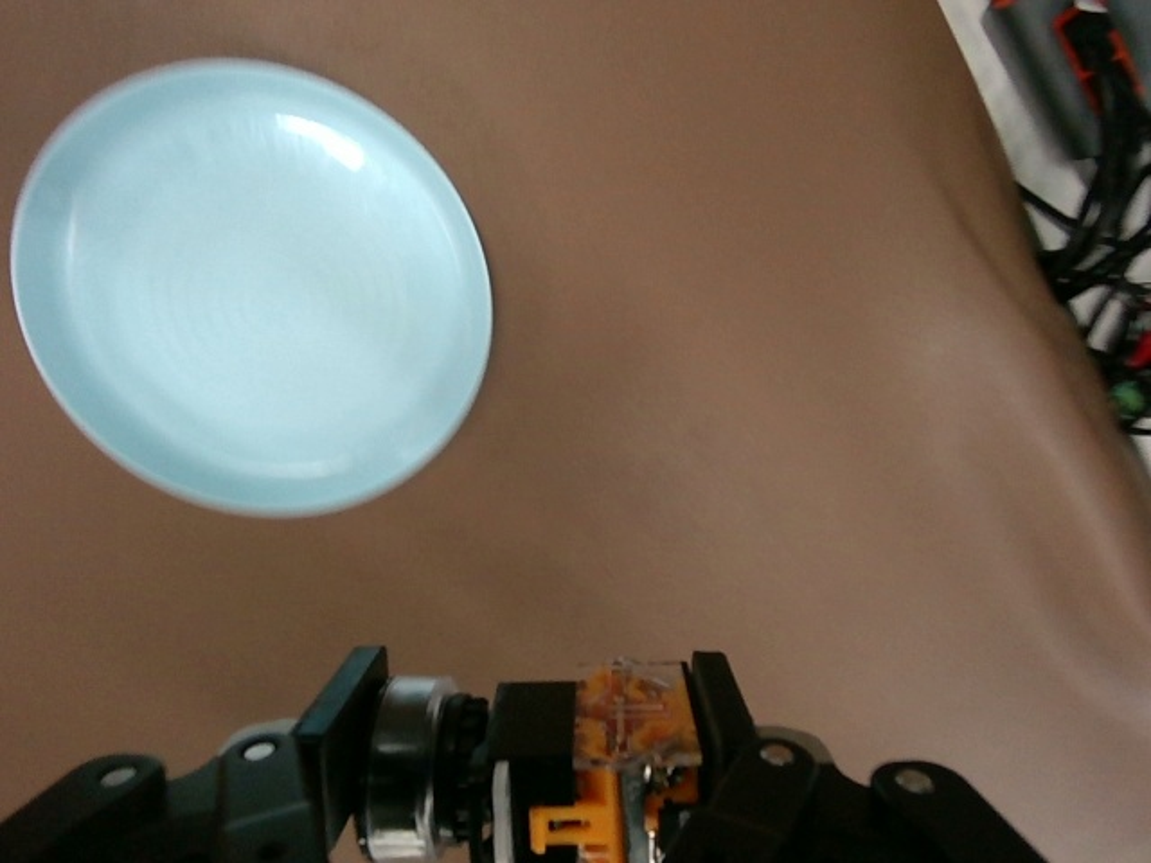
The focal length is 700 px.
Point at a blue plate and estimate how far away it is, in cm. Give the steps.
Location: (249, 274)
Edge pixels: (250, 62), (250, 513)
Span in pixels = 513 - 62 = 451 px
True span ≈ 18.8 cm
Distance = focal length × true span / span in pixels = 700 × 18.8 / 451 = 29.2 cm
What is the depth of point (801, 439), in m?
0.391
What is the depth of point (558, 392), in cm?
35.0
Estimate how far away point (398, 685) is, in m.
0.141
